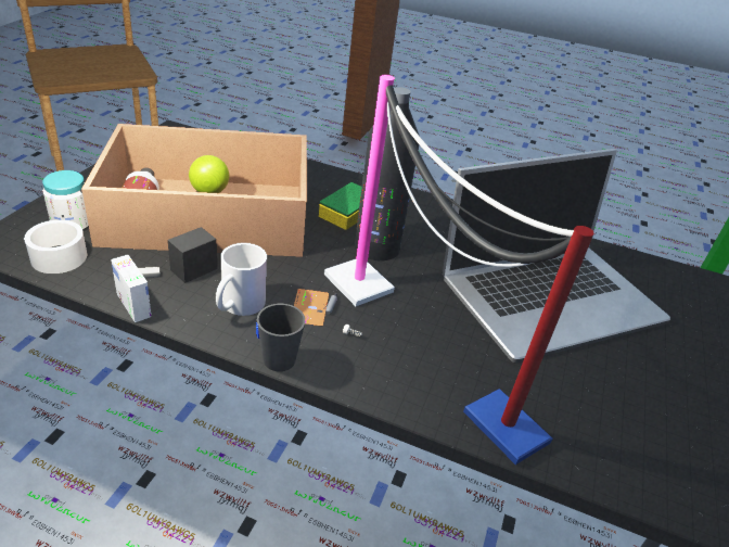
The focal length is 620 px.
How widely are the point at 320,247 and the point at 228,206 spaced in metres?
0.198

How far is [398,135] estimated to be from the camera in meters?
1.020

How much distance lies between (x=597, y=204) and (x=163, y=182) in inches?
34.34

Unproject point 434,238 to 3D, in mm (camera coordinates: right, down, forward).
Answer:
(138, -70, 1246)

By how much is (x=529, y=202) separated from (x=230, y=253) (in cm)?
53.7

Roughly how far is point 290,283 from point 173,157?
421mm

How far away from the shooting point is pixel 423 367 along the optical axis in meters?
0.959

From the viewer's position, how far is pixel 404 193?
1089 millimetres

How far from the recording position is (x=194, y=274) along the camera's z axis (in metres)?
1.054

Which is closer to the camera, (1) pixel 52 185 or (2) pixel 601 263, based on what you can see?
(1) pixel 52 185

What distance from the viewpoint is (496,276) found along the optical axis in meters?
1.146

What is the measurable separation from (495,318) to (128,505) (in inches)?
39.13

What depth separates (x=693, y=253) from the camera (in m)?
2.631

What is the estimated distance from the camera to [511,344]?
3.300 ft

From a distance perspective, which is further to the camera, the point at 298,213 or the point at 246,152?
the point at 246,152

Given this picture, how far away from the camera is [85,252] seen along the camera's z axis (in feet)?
3.487

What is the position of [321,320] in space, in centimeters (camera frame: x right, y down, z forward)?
(-7.0, 7.7, 101.4)

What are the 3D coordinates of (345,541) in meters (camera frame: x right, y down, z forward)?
(-0.045, 0.624, 1.450)

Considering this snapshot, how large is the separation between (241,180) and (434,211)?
0.417 metres

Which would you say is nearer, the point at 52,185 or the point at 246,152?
the point at 52,185

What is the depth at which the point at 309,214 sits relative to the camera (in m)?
1.264
